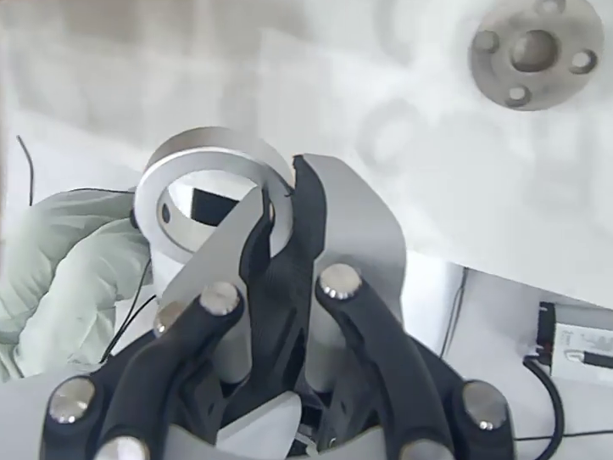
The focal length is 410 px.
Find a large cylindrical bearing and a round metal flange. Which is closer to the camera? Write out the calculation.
Large cylindrical bearing: at (212, 148), depth: about 11.5 cm
Round metal flange: at (536, 48), depth: about 18.4 cm
Comparison: 11.5 < 18.4
Closer: large cylindrical bearing
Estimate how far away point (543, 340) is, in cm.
82.4
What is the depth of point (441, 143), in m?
0.245
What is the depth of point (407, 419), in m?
0.062
